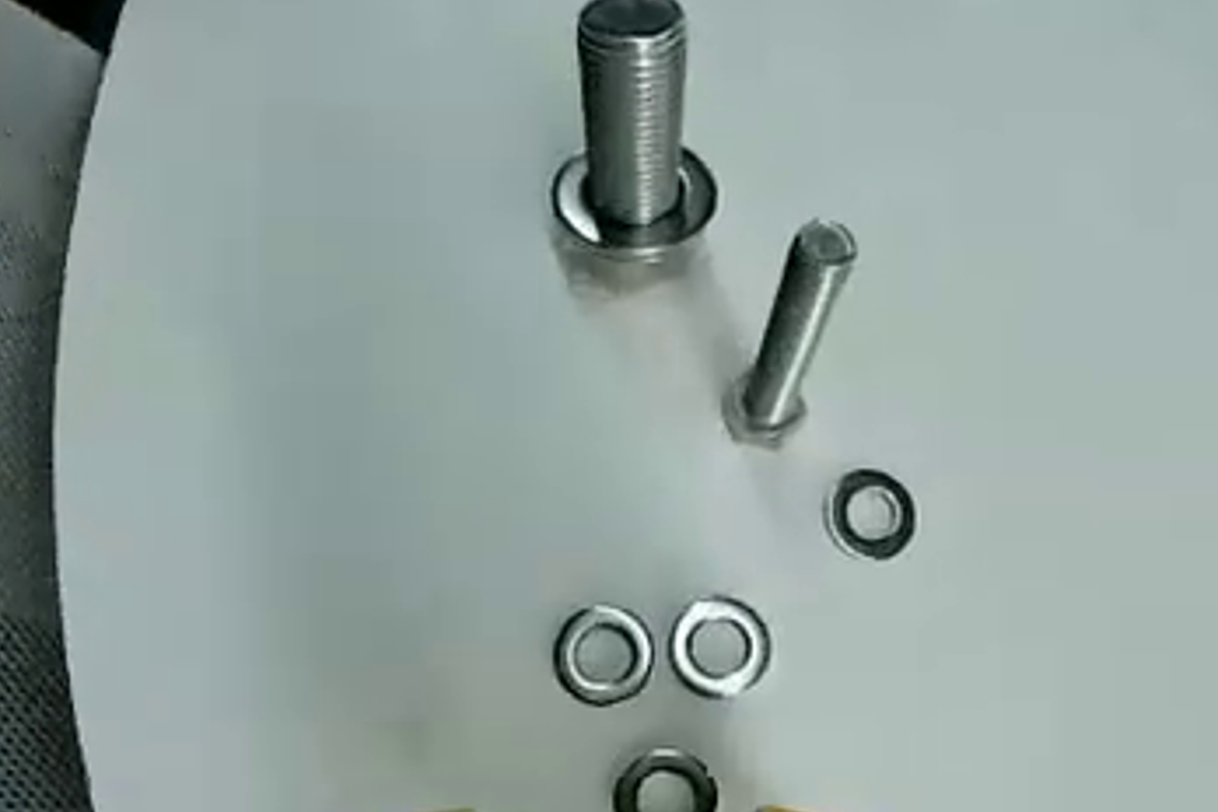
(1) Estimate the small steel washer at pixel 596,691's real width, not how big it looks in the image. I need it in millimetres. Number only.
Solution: 19
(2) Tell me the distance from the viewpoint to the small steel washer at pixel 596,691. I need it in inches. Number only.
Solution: 5.5
